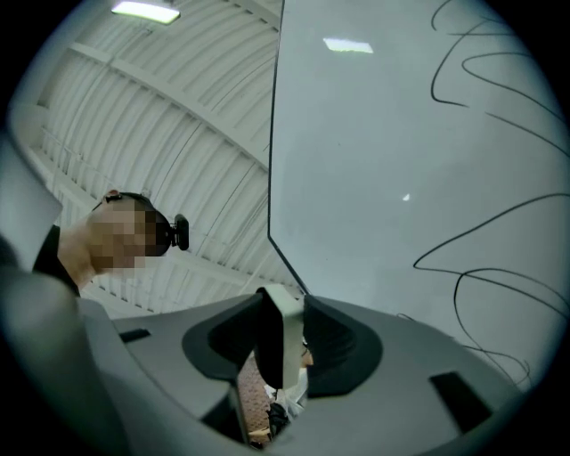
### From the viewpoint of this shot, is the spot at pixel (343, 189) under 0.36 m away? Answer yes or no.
yes

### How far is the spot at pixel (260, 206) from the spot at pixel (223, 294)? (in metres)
Best guess: 1.62 m.

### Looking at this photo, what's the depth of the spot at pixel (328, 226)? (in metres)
Maybe 0.21 m.

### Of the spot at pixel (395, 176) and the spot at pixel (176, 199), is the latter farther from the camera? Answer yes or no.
yes

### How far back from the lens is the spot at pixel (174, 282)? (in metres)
1.61 m or so.

